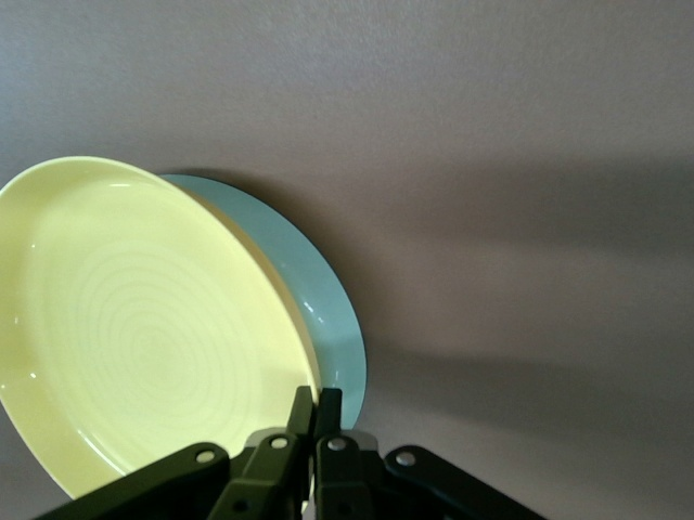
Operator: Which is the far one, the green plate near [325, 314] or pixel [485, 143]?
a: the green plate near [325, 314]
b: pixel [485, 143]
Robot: a: the green plate near [325, 314]
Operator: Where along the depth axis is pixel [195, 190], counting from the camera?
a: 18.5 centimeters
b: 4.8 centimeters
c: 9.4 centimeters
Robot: a: 18.5 centimeters
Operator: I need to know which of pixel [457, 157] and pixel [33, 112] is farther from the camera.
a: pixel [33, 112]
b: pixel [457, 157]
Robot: a: pixel [33, 112]
